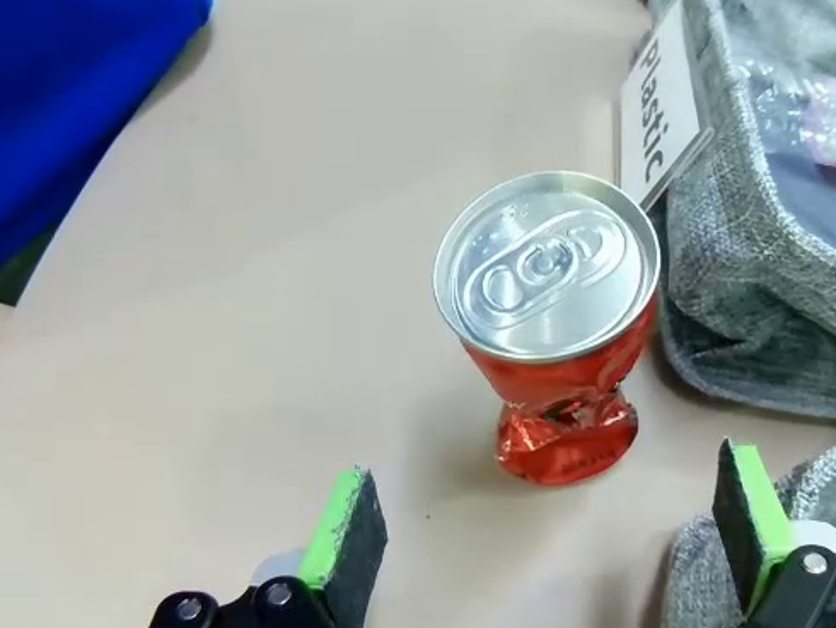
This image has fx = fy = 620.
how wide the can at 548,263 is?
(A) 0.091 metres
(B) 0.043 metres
B
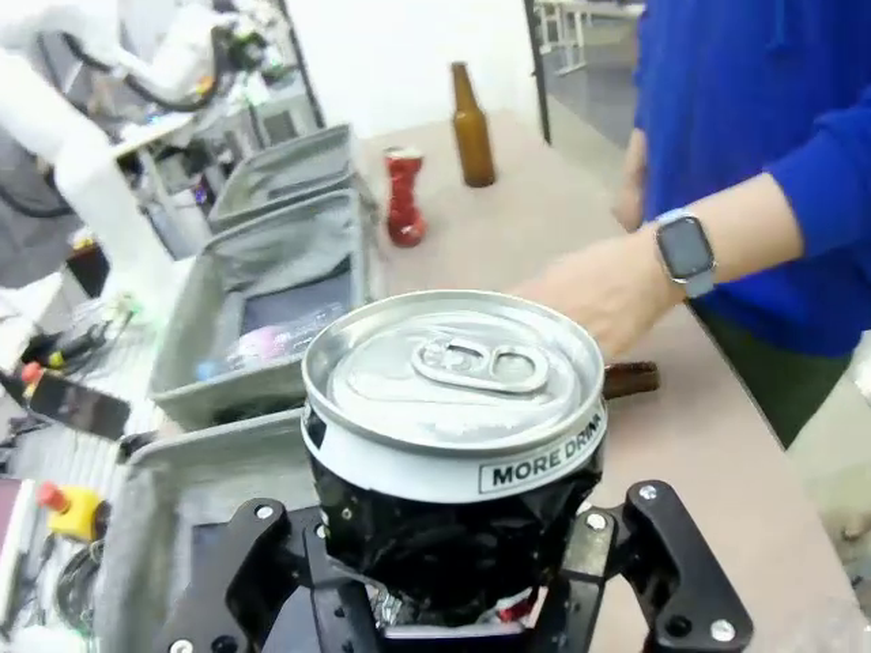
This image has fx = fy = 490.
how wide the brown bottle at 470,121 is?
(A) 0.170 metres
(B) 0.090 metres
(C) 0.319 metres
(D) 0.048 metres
D
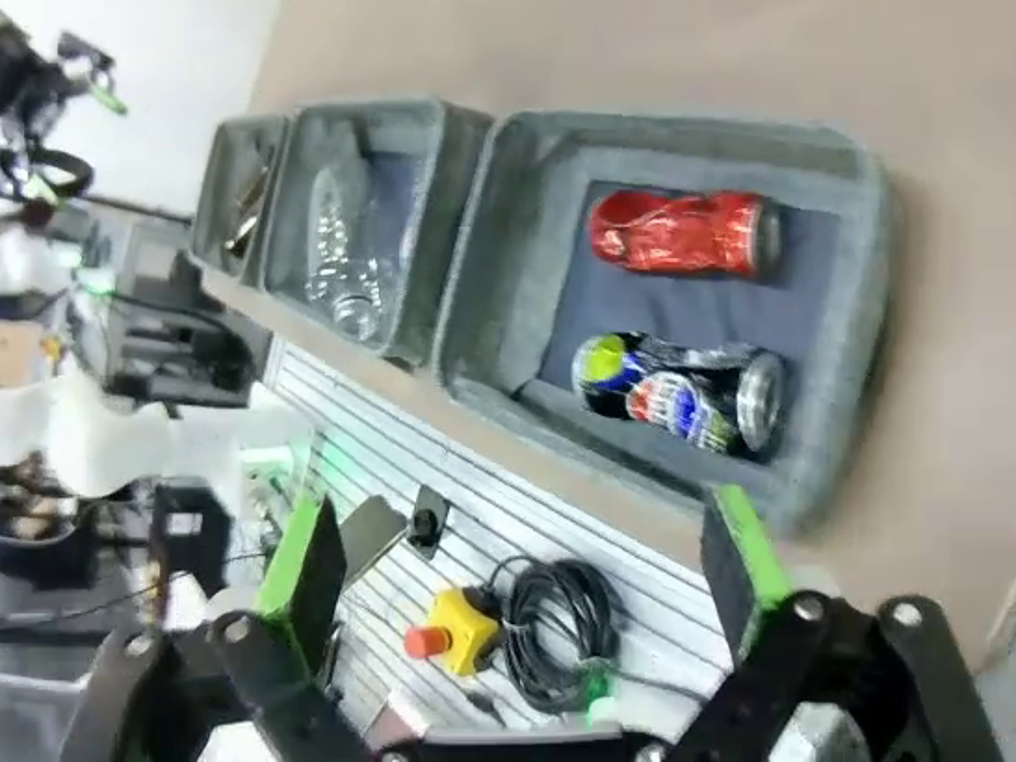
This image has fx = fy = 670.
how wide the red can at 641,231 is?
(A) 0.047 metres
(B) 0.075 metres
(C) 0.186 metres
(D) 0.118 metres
A
